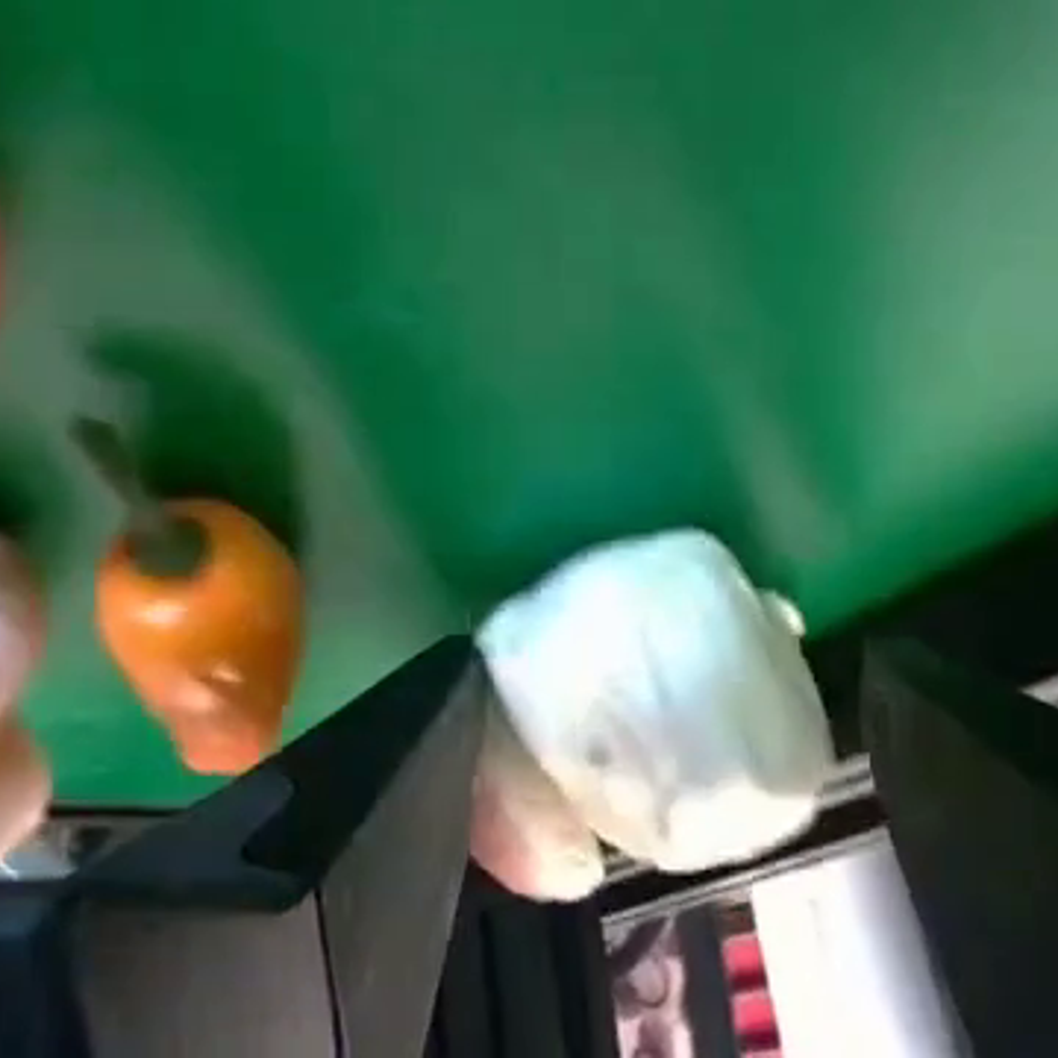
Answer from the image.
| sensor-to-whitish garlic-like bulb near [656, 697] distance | 9 cm |
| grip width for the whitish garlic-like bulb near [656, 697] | 3 cm |
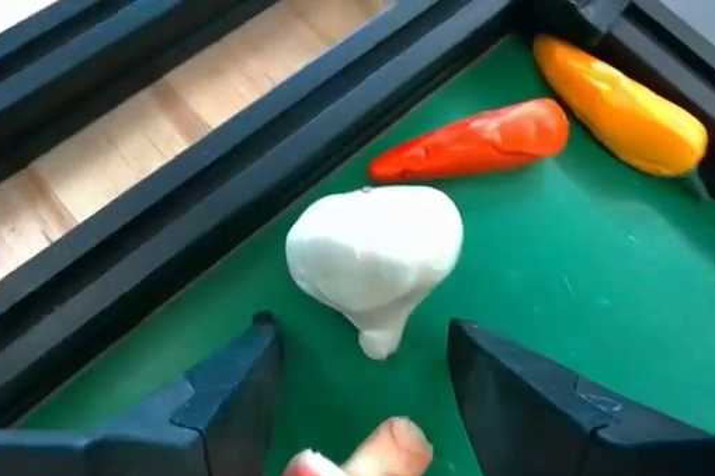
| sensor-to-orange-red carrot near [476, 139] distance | 12 cm |
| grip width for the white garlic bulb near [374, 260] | 4 cm |
